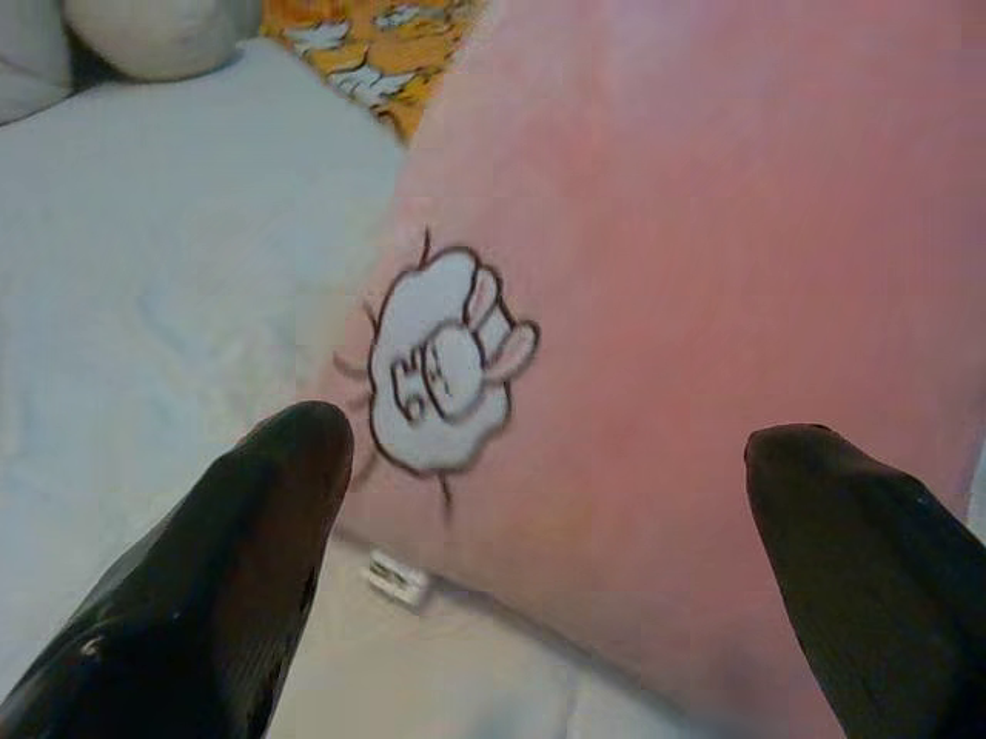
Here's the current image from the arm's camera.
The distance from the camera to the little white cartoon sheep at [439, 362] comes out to 8.8 in.
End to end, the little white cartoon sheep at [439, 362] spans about 3.2 in.
